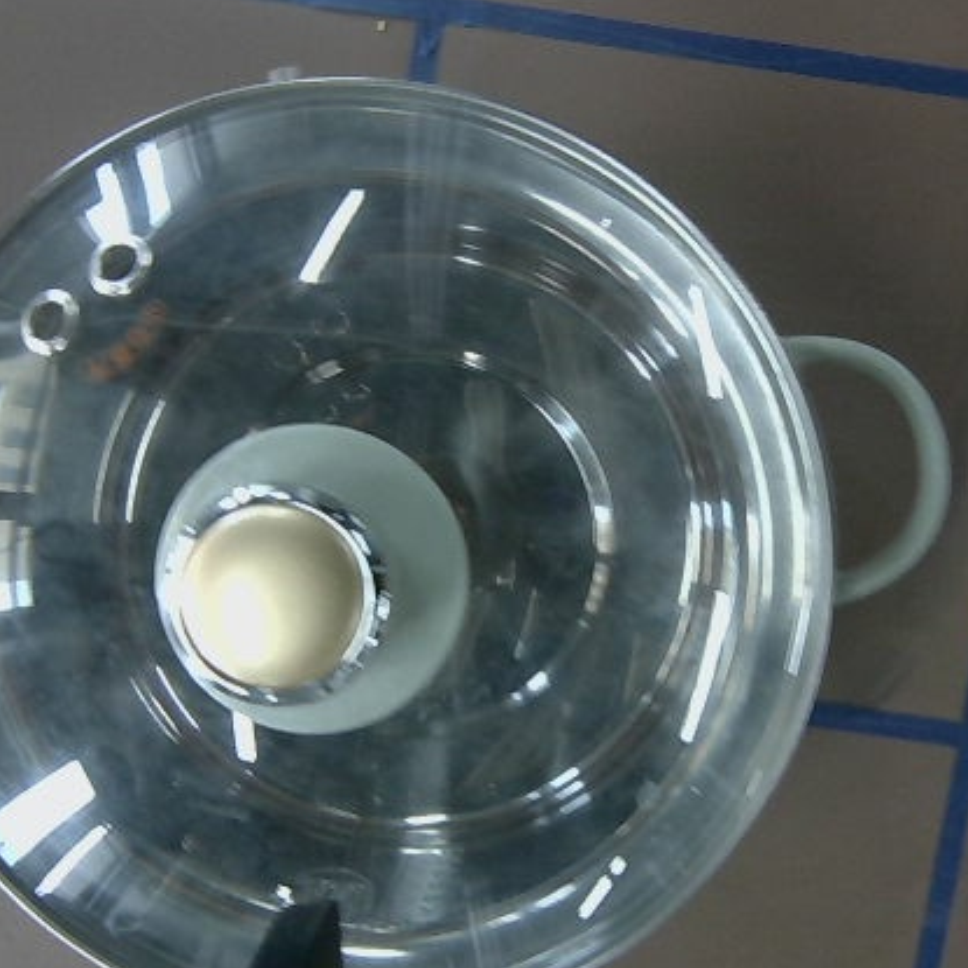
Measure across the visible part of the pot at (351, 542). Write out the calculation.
True size ≈ 23.9 cm
Opposite edges: (75, 943), (629, 170)
Size in pixels = √((629 − 75)² + (943 − 170)²) = 951 px
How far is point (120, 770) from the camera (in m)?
0.287
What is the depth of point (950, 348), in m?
0.388
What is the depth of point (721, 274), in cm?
25.9
